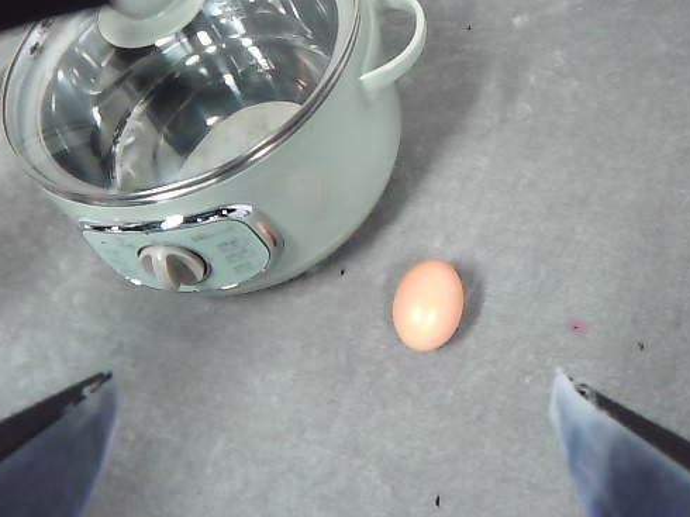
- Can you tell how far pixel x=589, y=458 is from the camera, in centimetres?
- 11.8 centimetres
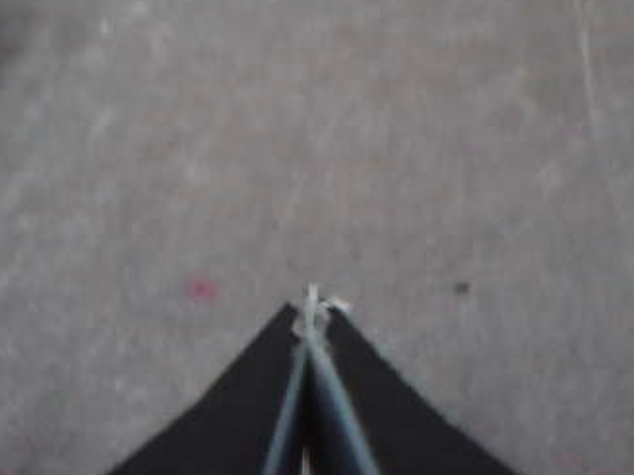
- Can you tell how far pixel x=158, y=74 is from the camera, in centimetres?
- 40.6 centimetres
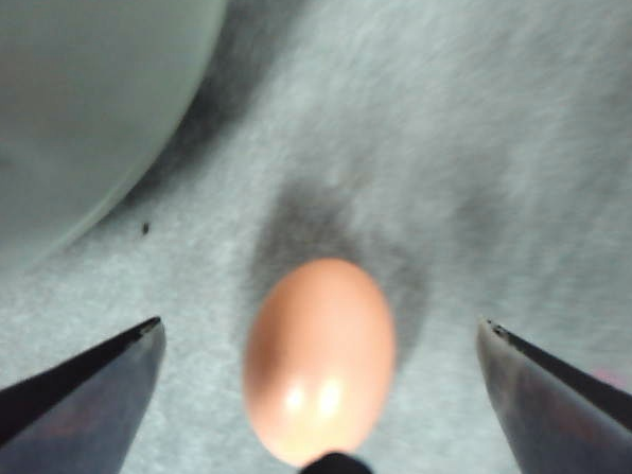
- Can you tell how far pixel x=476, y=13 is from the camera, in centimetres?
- 15.3 centimetres
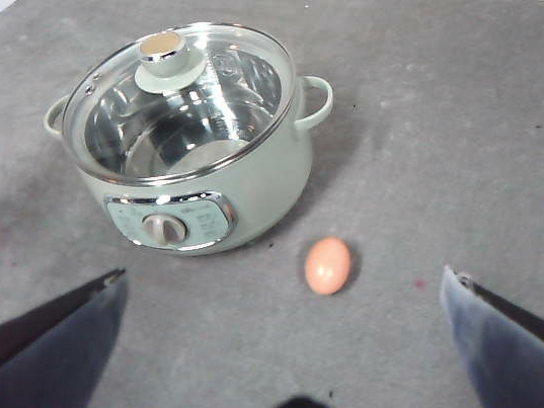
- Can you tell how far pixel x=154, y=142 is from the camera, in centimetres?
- 54.1 centimetres
